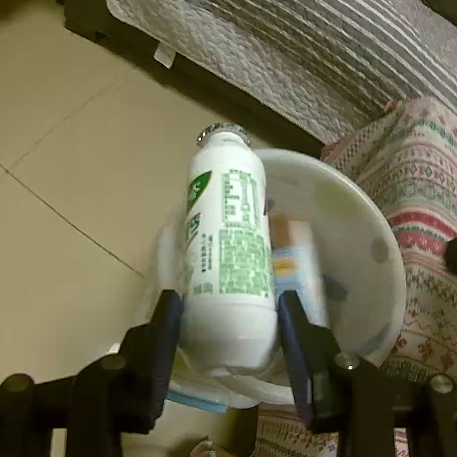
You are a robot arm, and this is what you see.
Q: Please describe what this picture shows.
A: A black gripper holds a white bottle with green printing above a round white bin, beside patterned fabric and a bed-like surface on a tiled floor.
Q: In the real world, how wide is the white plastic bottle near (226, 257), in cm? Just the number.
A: 3.3
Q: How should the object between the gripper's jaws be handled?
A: Grip it firmly without squeezing hard.
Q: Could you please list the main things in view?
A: Bottle, white bin, patterned fabric, striped quilt, tiled floor, gripper
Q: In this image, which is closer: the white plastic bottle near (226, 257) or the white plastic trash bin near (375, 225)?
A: white plastic bottle
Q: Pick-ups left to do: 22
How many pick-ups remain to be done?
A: 22 pick-ups
